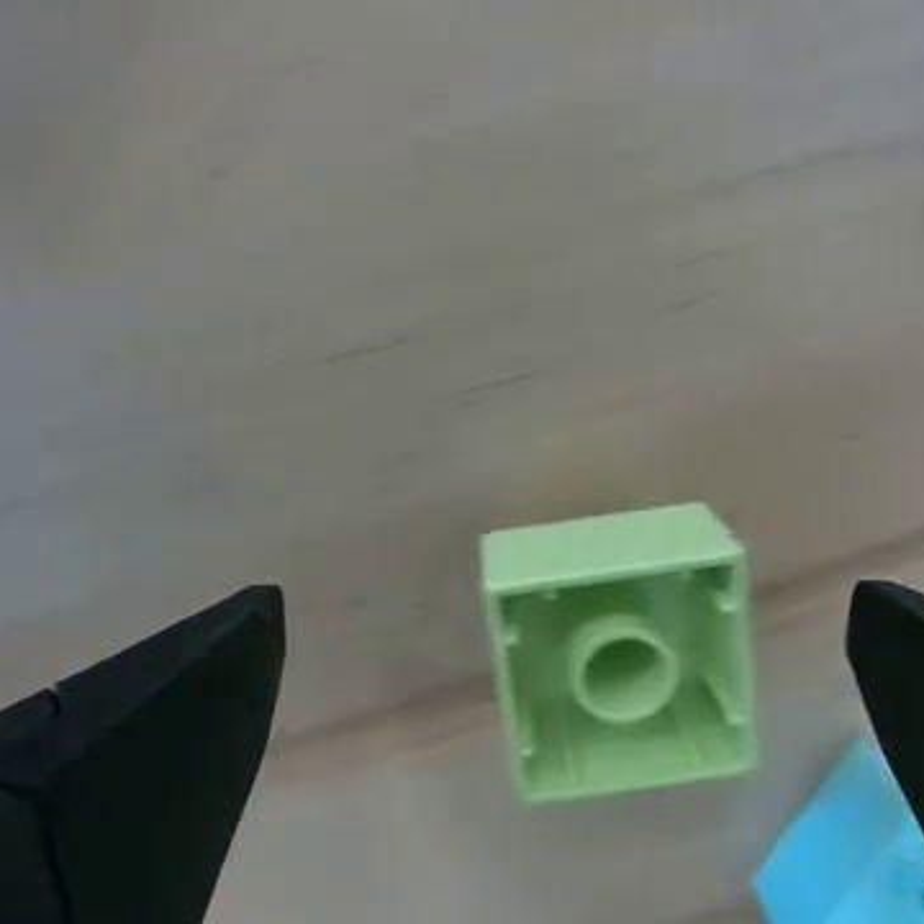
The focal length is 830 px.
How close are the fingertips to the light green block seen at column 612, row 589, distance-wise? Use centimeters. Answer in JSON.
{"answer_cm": 0.8}

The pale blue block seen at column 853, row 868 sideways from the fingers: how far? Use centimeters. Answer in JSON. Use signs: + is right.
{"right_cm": 4.2}

